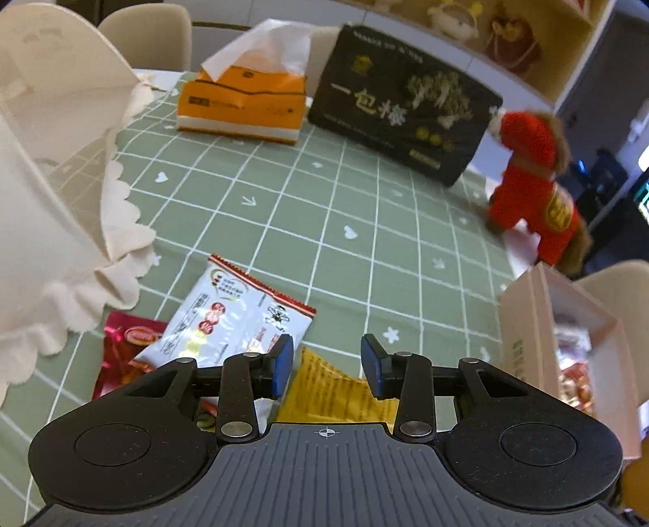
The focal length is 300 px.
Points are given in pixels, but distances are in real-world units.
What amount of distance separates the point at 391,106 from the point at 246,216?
0.255 m

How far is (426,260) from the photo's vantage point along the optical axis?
0.299 m

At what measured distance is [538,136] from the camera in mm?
289

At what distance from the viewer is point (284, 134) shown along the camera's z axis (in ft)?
1.117

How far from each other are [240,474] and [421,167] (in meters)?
0.427

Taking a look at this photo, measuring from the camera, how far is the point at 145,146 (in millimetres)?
288

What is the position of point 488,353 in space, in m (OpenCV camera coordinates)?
(0.155, 0.081, 0.251)

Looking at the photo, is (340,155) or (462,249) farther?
(340,155)

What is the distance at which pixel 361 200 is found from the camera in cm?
32.5

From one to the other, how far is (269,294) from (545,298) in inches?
9.50

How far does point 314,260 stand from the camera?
0.851ft

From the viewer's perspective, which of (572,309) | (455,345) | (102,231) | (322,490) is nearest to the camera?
(322,490)

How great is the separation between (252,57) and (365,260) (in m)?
0.276

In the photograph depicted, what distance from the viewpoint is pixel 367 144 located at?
0.404 m

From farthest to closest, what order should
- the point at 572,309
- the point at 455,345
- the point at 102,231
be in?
the point at 572,309 → the point at 455,345 → the point at 102,231

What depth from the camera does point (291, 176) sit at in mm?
316

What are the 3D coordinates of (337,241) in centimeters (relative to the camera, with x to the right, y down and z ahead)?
(1.2, -2.4, 28.0)

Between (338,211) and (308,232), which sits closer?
(308,232)

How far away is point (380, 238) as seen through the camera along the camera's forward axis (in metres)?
0.299

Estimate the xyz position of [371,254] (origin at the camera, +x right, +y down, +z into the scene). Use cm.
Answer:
(4.4, -1.2, 28.2)

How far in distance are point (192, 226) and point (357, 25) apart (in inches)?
12.82

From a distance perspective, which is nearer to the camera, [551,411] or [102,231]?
[551,411]

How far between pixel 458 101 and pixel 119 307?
43.9 centimetres
